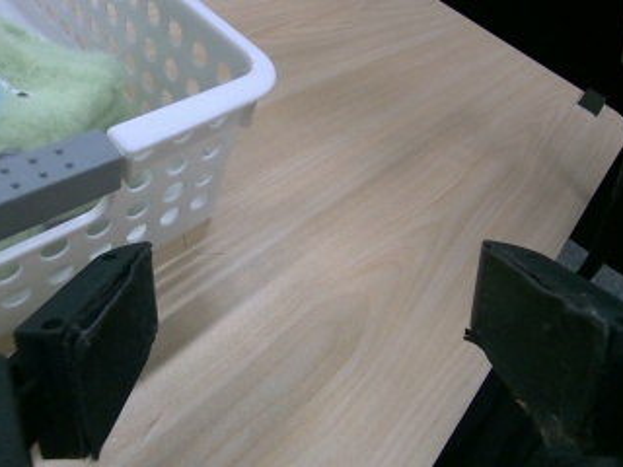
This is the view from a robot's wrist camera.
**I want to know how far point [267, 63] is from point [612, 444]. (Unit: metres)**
roughly 0.129 metres

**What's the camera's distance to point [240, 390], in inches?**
Estimated at 6.1 inches.

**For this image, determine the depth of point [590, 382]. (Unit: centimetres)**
Looks like 6.4 centimetres.

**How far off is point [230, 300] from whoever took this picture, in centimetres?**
Maybe 17.7 centimetres.

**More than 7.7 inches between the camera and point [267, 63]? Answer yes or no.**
No

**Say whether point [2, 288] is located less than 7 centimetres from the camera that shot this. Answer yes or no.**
No

